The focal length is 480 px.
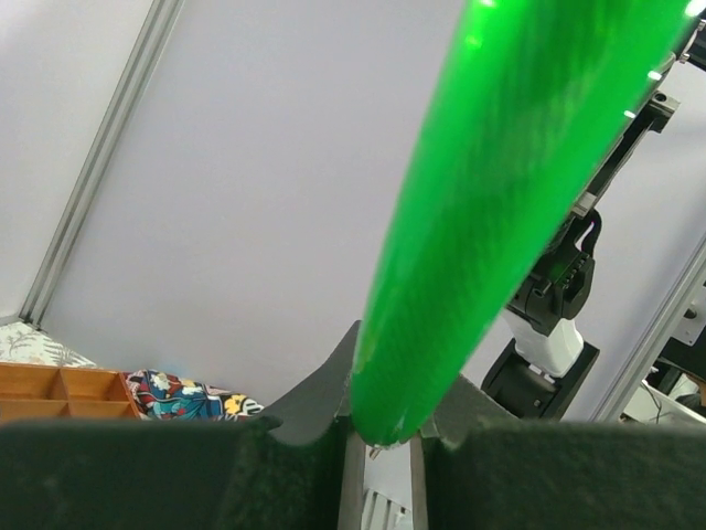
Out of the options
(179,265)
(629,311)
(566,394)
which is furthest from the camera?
(179,265)

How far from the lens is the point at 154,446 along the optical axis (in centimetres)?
3.5

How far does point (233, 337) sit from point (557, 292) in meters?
0.71

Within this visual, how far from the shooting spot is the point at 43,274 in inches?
37.48

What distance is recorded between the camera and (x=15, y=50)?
69.9 centimetres

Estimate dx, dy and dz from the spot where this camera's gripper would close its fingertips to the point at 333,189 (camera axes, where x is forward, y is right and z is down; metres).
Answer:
(0.723, -0.045, -0.157)

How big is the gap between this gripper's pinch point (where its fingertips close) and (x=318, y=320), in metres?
0.76

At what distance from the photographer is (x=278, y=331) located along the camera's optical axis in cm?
90.9

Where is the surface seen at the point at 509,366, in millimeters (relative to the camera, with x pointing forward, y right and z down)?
(553, 188, 121)

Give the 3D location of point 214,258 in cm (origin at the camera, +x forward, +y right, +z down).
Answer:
(91.9, -25.7, -1.1)

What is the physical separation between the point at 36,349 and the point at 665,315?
109.0 centimetres

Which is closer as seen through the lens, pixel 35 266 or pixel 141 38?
pixel 141 38

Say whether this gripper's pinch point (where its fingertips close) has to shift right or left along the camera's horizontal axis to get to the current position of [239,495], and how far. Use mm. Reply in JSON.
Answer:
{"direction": "left", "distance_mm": 21}

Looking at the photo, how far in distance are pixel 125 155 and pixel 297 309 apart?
17.05 inches

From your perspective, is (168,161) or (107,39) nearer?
(107,39)

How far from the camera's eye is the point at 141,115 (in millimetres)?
913

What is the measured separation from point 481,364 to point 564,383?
1.080 ft

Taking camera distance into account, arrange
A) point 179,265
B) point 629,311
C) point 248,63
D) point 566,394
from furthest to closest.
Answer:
point 179,265
point 248,63
point 629,311
point 566,394

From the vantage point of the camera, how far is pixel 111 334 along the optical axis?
962mm

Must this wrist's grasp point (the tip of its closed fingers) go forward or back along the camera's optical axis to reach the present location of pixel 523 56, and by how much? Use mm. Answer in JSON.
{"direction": "back", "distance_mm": 98}

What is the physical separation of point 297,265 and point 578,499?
873 mm

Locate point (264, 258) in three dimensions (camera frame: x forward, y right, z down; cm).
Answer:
(90.4, -16.3, -1.1)

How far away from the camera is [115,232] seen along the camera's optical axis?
945 mm

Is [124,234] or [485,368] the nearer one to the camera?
[485,368]

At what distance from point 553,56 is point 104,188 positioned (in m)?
1.02

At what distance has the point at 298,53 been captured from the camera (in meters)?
0.86

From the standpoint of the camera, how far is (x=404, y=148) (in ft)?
2.77
